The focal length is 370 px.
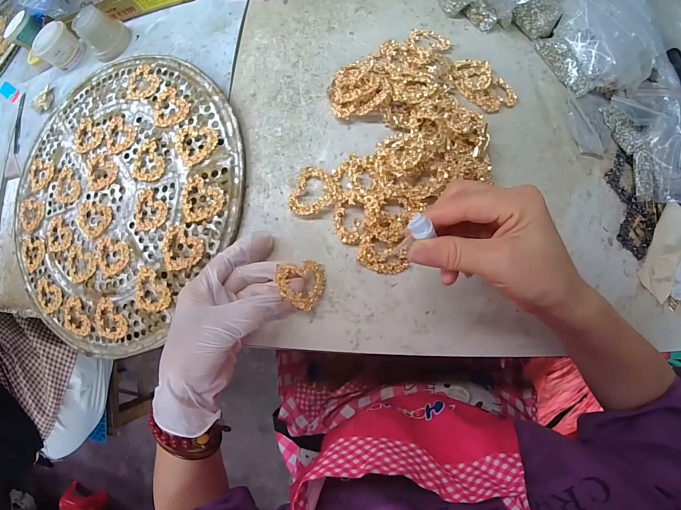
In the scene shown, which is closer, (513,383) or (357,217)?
(357,217)

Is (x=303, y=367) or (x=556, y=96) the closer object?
(x=556, y=96)

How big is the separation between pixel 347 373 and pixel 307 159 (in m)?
0.26

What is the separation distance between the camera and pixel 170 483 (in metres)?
0.29

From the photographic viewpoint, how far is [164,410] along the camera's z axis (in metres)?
0.26

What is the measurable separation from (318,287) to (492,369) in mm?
295

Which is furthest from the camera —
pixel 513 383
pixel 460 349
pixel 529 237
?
pixel 513 383

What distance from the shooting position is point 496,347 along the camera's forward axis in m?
0.32

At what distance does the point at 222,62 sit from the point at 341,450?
41.0 cm

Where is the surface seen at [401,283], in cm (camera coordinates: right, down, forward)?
(5.5, 2.5, 33.1)

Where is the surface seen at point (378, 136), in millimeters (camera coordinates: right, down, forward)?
(37, -116, 347)

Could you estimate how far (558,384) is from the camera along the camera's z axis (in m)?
0.58

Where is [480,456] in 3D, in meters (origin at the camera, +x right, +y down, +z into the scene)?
(0.106, 0.148, 0.234)

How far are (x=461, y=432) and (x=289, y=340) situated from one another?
0.573 ft

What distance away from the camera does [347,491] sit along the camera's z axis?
0.25 meters

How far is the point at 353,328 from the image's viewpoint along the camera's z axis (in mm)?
332

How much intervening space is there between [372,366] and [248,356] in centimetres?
79.9

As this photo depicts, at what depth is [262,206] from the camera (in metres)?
0.35

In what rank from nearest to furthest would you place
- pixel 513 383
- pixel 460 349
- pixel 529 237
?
pixel 529 237 → pixel 460 349 → pixel 513 383

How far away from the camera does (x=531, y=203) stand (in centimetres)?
21.1

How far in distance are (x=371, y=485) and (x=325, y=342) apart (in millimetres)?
136

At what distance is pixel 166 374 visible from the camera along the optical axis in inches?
10.19

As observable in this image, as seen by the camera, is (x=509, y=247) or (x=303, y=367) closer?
(x=509, y=247)
